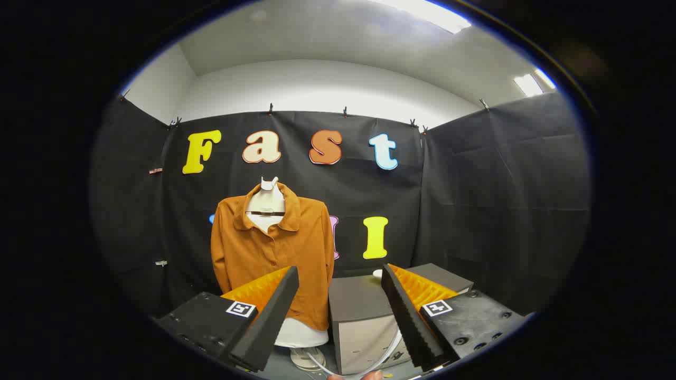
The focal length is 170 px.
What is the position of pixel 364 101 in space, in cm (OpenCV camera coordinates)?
(17.0, -85.1, 114.3)

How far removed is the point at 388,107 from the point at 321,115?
58.6cm

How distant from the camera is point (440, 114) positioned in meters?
1.370

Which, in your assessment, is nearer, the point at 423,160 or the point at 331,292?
the point at 331,292

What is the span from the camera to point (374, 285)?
1.850 ft

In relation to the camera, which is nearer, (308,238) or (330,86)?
(308,238)

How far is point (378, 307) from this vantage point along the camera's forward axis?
41.5 centimetres

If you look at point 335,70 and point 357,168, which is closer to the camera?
point 357,168

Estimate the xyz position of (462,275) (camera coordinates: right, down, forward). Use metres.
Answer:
(0.714, 0.530, 0.735)

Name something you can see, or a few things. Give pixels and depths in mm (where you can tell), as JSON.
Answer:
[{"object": "thin pale curved cord", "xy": [391, 348]}, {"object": "shirt", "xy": [272, 250], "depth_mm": 492}, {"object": "dress form", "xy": [267, 201], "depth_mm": 533}, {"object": "boxy grey cabinet", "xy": [359, 316], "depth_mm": 369}, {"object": "small square printed marker", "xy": [241, 309], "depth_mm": 60}, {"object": "plain white wall", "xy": [317, 84], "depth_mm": 1085}]

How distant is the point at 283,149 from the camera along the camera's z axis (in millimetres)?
932

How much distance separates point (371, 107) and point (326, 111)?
0.362 metres

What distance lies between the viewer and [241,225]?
47.1 centimetres

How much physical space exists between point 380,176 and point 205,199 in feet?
3.541

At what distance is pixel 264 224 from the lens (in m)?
0.502

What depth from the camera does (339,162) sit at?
0.999m

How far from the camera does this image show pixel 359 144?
1.035 metres

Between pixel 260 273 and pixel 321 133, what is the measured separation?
3.002ft
